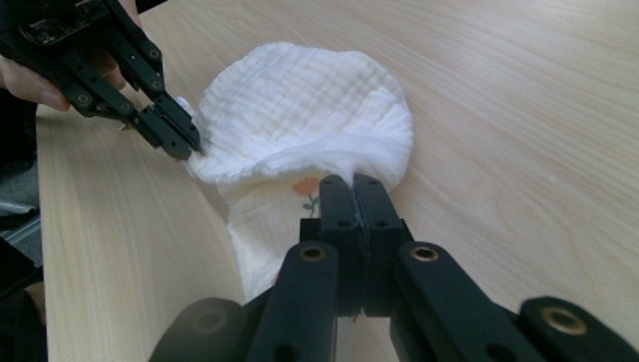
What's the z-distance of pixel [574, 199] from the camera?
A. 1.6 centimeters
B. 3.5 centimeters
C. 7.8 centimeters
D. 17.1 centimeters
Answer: D
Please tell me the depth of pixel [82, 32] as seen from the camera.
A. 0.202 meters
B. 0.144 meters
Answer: A
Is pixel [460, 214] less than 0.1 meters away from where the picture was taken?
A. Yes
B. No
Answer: B
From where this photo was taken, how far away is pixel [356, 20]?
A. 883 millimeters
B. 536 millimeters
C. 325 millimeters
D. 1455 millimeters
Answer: C
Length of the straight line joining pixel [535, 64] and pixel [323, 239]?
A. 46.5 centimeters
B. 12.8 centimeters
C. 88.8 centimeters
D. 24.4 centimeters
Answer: D
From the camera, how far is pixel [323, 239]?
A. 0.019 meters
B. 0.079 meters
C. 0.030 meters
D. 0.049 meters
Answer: B
